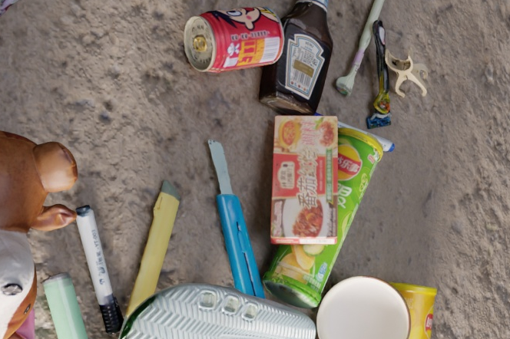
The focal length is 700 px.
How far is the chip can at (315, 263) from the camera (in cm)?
84.2
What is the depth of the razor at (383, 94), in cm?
93.4
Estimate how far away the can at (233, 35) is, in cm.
77.6
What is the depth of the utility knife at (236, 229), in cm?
79.5
